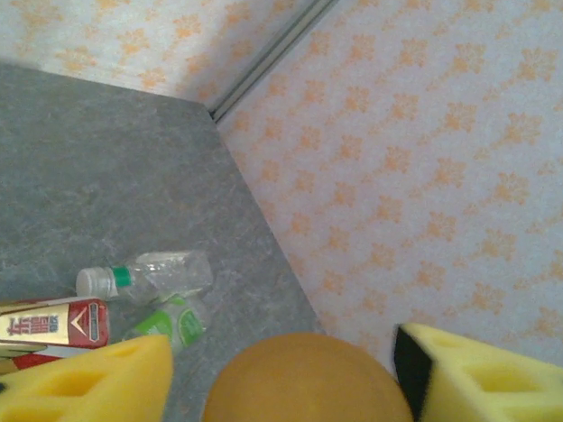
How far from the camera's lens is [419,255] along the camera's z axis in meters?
0.651

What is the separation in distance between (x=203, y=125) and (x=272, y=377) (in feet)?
2.476

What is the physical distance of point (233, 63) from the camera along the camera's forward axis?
2.464 feet

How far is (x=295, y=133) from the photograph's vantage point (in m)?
0.765

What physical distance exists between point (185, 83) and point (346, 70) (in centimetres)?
32.7

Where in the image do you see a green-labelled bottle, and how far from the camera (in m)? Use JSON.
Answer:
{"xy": [172, 325], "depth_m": 0.410}

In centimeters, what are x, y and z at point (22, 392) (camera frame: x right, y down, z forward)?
(-4.7, 3.3, 6.3)

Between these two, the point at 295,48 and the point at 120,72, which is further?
the point at 295,48

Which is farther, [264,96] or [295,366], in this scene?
[264,96]

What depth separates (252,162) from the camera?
2.741 feet

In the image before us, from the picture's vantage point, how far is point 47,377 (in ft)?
0.225

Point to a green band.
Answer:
[123, 277]

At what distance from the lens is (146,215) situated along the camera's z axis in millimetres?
539

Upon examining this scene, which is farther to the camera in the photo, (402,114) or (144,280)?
(402,114)

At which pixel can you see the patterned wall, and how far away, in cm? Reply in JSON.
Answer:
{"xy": [426, 174], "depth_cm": 63.1}

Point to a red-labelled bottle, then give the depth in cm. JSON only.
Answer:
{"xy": [50, 323], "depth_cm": 31.5}

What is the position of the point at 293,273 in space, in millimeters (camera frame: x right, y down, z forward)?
(25, 129, 731)

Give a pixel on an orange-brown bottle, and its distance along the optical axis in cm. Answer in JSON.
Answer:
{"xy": [303, 378], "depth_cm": 7.2}

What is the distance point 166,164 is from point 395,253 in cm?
45.4

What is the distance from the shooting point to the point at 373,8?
64.9cm

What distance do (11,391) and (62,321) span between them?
1.015 feet

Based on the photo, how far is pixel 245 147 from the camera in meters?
0.841
